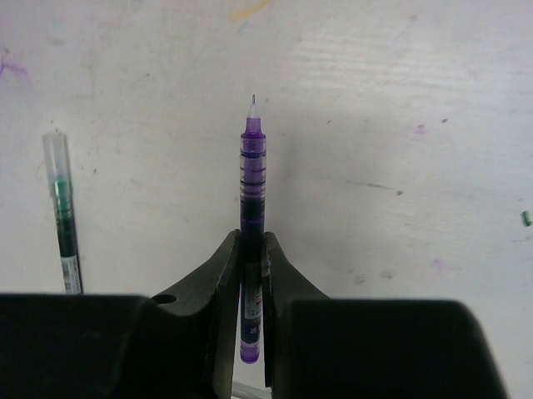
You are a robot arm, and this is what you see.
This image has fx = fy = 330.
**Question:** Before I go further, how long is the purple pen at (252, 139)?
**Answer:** close to 0.134 meters

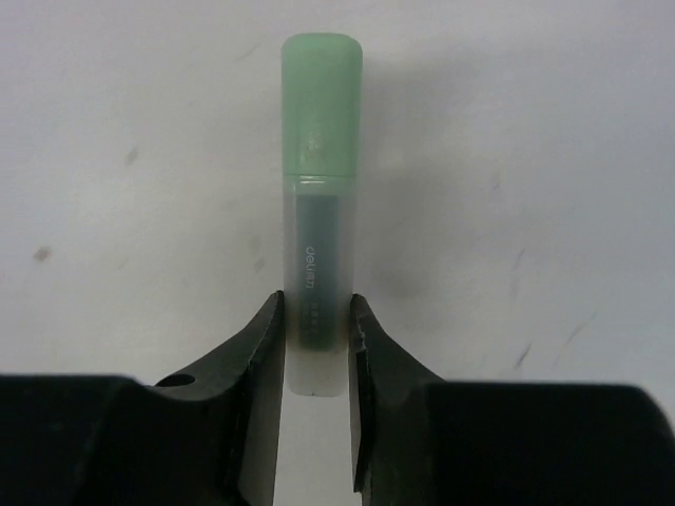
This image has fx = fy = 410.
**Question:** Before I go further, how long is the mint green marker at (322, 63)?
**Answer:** close to 0.117 meters

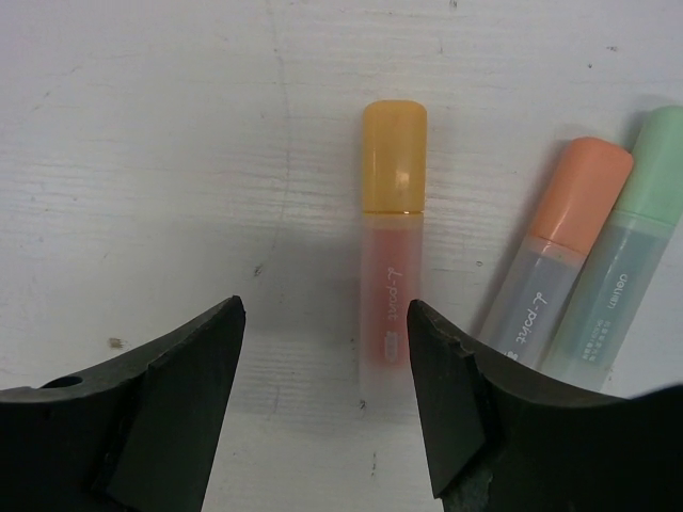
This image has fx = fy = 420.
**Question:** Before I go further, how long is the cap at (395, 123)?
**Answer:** close to 0.040 meters

